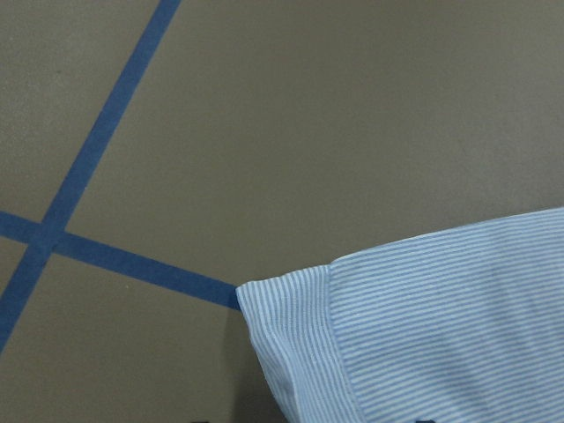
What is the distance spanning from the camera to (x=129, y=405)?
15.9 centimetres

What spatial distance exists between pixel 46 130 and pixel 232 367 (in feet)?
0.447

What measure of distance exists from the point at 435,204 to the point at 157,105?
153 mm

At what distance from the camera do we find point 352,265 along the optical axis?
193mm

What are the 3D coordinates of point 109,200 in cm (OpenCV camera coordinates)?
(-7.8, -0.6, 18.4)

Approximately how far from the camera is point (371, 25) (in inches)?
9.96

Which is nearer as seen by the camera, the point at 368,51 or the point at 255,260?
the point at 255,260

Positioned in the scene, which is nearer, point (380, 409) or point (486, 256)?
point (380, 409)

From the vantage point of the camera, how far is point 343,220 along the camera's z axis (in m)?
0.204

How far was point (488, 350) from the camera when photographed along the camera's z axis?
193mm

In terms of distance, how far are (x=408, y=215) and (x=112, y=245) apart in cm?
14.4

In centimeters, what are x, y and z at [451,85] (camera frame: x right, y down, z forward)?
(10.3, -7.8, 24.9)

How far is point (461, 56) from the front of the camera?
0.851ft

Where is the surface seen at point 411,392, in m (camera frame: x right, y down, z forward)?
(0.056, 0.078, 0.178)

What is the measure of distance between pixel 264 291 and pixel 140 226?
2.46 inches

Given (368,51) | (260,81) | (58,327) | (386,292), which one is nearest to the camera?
(58,327)

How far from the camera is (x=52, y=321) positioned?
0.536ft

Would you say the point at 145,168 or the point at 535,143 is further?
the point at 535,143

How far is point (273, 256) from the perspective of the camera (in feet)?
0.626

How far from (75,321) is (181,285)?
0.043 metres

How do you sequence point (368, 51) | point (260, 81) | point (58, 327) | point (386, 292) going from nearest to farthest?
point (58, 327), point (386, 292), point (260, 81), point (368, 51)

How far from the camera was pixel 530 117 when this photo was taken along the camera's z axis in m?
0.254

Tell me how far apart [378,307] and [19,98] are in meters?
0.194
